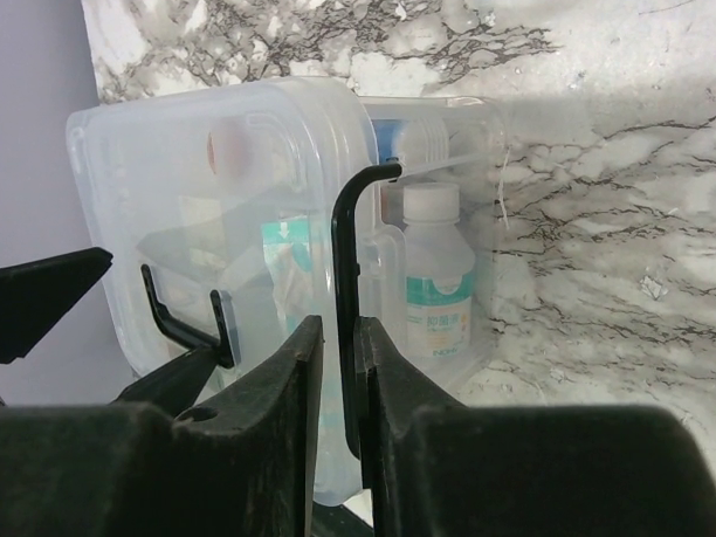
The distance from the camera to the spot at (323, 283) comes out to 15.7cm.
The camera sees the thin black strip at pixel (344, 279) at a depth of 14.5cm.
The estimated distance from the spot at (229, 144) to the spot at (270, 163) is 2.8cm.
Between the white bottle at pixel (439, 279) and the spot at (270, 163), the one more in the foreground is the spot at (270, 163).
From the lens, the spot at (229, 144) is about 17.4cm away.
